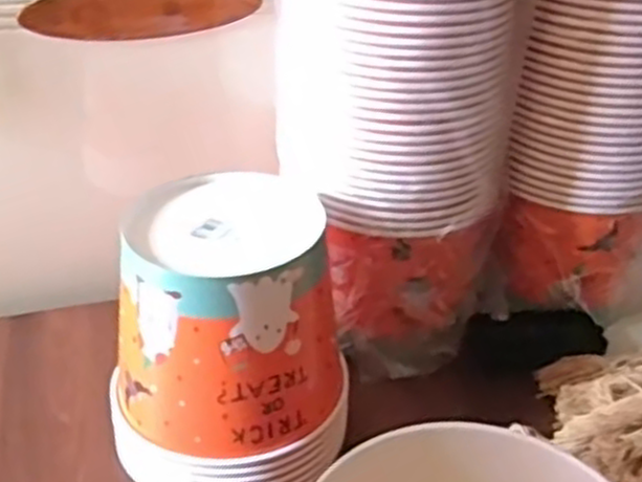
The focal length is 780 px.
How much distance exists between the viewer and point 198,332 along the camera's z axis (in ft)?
1.575

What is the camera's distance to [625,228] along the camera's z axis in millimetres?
635

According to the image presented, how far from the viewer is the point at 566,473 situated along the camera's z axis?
0.397 meters

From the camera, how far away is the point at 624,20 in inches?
20.71

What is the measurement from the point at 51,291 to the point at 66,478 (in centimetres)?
21.0

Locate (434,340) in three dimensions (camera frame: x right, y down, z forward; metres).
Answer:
(0.092, 0.078, 0.641)

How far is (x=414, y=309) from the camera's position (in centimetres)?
62.5

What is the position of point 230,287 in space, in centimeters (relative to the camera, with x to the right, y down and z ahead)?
(-5.2, 2.6, 46.6)

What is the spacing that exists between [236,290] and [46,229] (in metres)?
0.310

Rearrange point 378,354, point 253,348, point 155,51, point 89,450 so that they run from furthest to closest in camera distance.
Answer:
point 155,51 → point 378,354 → point 89,450 → point 253,348

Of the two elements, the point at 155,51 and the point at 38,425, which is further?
the point at 155,51

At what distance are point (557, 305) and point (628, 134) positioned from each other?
6.61 inches

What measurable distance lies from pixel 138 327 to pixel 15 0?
31.8 centimetres

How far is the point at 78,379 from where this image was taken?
0.642 m

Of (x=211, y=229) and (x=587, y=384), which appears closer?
(x=211, y=229)

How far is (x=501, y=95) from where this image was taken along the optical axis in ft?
1.871

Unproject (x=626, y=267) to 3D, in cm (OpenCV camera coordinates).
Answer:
(26.2, 2.1, 66.7)

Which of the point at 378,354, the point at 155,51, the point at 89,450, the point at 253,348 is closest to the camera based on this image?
the point at 253,348

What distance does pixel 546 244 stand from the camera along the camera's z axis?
0.645 metres

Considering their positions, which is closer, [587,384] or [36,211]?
[587,384]

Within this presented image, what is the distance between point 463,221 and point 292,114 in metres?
0.153

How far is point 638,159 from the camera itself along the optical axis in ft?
1.939

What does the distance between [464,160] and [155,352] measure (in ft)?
0.810
